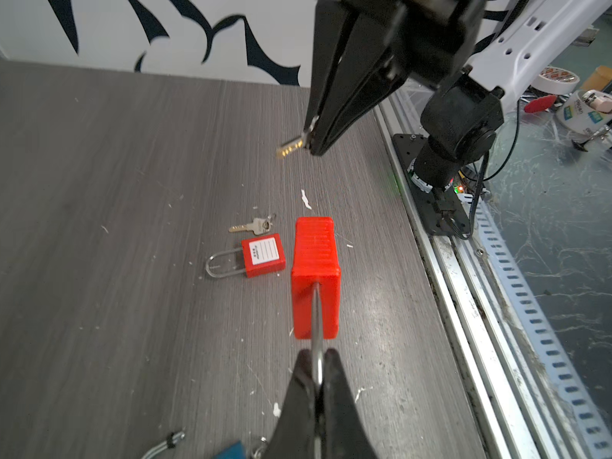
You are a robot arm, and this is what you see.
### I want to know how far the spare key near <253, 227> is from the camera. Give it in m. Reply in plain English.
Roughly 0.337 m.

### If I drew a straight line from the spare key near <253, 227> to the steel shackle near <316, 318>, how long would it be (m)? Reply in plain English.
Close to 0.254 m.

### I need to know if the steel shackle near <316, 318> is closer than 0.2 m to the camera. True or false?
true

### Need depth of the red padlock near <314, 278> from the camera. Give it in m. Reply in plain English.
It's roughly 0.102 m from the lens.

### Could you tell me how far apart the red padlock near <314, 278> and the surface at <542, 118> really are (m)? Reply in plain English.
0.740 m or so.

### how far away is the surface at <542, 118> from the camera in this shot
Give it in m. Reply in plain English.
About 0.550 m.

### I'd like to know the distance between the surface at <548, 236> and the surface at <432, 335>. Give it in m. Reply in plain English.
I'd say 0.265 m.

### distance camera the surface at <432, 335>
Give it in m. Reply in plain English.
Roughly 0.290 m.

